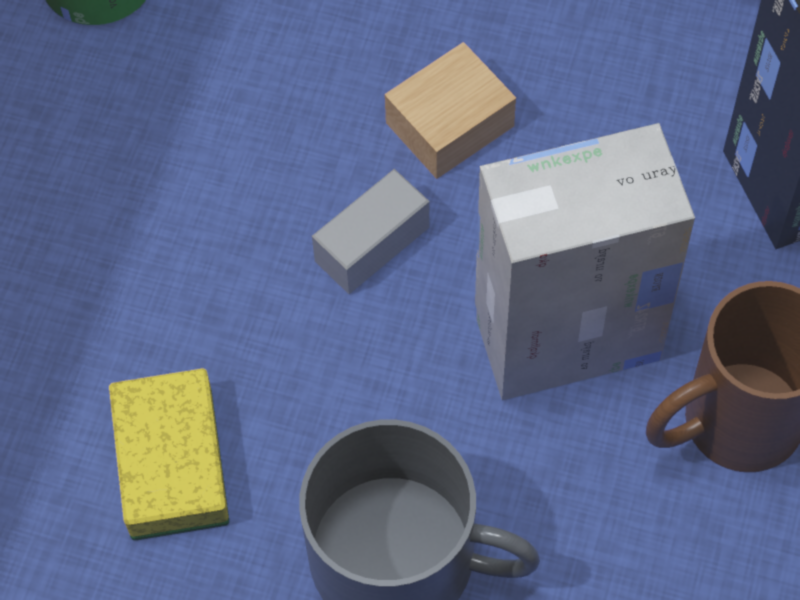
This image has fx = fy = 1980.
**Where along the depth axis is the box @ (579, 259), counting from the camera (cm)?**
100.4 centimetres

**How far from the camera would you say the spot at (552, 174) is (cm)?**
100.8 centimetres

**Work out how far the sponge @ (168, 454) is from the camera's viewpoint. Report lengths in cm.**
110.0 centimetres

**Is the mug @ (730, 407) less than 46 centimetres from the camera? (yes/no)**
no

**Kindly provide the distance between the sponge @ (168, 454) and the box @ (579, 259). Report lengths in cm.**
26.2 centimetres

**Estimate depth: the spot at (775, 109). Report lengths in cm.**
110.4 centimetres

